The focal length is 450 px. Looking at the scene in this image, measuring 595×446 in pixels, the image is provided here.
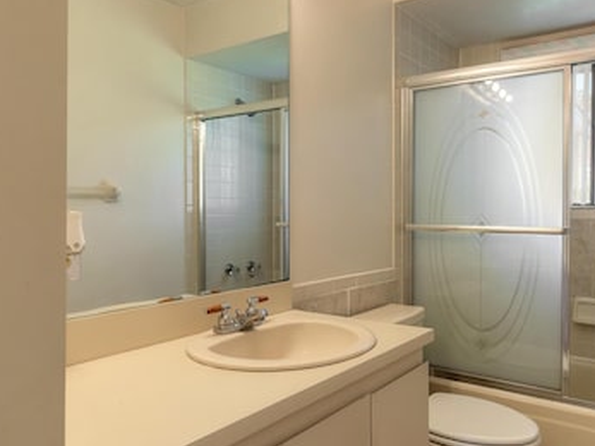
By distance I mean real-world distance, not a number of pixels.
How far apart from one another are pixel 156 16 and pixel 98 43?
0.65 ft

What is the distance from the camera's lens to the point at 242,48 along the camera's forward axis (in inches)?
59.8

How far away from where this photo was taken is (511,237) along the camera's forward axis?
200cm

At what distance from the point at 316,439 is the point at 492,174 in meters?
1.58

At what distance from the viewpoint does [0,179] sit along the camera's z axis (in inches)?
17.1

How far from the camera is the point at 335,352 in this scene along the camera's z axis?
1322 millimetres

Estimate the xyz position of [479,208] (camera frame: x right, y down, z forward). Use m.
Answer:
(0.90, -0.07, 2.09)

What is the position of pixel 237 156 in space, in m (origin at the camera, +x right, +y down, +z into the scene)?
(-0.18, -0.22, 1.52)

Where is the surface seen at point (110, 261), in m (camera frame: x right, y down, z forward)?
(-0.45, 0.09, 1.24)

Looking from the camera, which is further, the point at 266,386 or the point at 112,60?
the point at 112,60

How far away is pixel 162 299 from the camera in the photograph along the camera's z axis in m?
1.32

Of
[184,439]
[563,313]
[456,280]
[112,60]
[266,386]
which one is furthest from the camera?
[456,280]

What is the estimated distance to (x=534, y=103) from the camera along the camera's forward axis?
1893 millimetres

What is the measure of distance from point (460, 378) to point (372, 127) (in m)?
1.29

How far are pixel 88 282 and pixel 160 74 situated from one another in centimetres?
59

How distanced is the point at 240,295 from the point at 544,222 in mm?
1350

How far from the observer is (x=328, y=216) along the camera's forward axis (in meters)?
1.83

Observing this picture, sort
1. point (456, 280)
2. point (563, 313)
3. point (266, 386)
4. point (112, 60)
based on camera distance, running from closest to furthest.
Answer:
point (266, 386), point (112, 60), point (563, 313), point (456, 280)

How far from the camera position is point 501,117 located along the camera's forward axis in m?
2.00

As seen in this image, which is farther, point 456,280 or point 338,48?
point 456,280

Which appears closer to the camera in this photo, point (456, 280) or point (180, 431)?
point (180, 431)

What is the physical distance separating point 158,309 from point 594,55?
1.90m

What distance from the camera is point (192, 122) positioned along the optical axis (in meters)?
1.41
